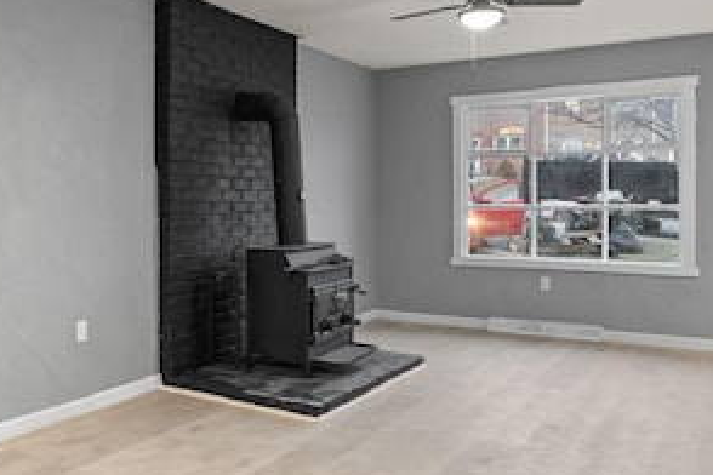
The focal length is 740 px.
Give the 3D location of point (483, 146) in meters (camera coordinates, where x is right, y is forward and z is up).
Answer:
(1.12, 7.00, 0.84)

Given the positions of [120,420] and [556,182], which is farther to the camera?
[556,182]

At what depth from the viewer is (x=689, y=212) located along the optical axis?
623 centimetres

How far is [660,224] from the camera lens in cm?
640

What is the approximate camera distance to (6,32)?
11.0ft

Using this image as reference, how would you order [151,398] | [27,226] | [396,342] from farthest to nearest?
[396,342]
[151,398]
[27,226]

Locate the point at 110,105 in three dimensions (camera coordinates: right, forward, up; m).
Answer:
(-1.40, 3.99, 0.75)

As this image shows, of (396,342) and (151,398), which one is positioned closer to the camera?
(151,398)

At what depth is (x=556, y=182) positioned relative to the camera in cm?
676

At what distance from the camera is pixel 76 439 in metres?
3.42

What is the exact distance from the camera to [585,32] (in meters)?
5.90

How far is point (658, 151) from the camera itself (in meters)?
6.35

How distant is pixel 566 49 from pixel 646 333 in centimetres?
241

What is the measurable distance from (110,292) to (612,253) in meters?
4.33

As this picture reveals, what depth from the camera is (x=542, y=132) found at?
6.74 metres

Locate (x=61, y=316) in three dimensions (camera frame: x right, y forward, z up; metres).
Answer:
(-1.56, 3.70, -0.42)

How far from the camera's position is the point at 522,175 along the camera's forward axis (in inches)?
271

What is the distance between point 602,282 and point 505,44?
2.12 metres

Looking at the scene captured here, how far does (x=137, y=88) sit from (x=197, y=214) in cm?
89

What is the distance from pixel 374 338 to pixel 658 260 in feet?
7.70

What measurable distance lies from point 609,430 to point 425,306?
3.23m

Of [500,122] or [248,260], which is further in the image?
[500,122]

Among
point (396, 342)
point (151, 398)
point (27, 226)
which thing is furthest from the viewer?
point (396, 342)
